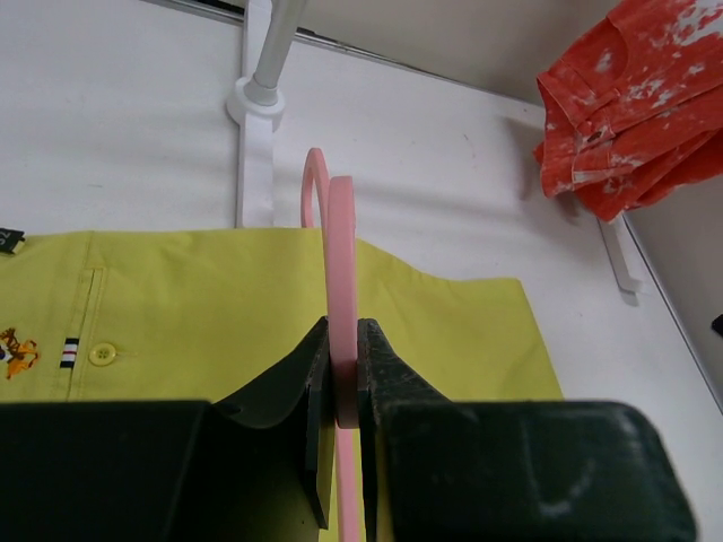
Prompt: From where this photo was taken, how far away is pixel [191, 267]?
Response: Roughly 36.0 cm from the viewpoint.

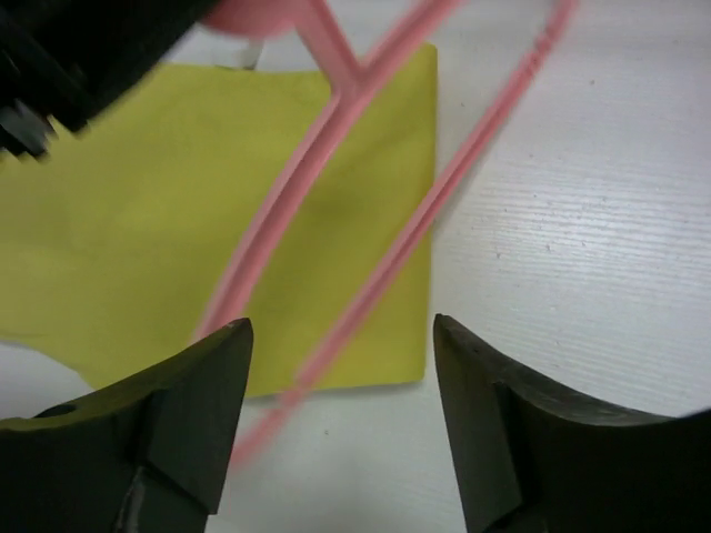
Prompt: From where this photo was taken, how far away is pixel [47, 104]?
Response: Roughly 10.9 cm from the viewpoint.

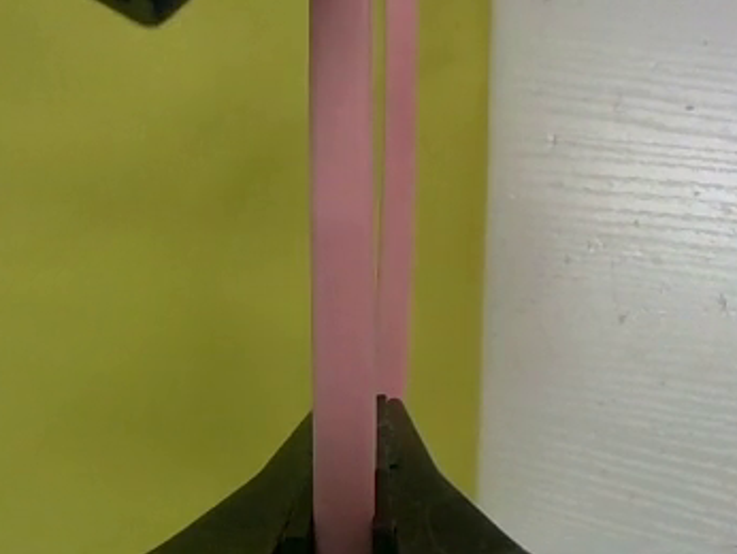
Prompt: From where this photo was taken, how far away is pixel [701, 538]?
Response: Roughly 25.5 cm from the viewpoint.

